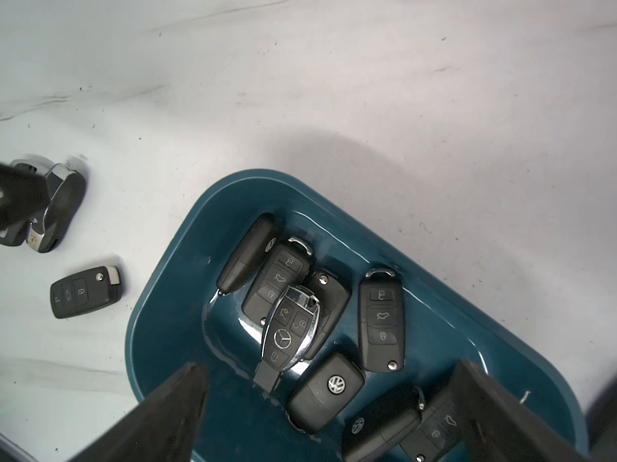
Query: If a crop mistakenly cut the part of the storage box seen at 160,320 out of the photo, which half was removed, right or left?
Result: left
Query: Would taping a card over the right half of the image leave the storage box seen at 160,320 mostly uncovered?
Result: yes
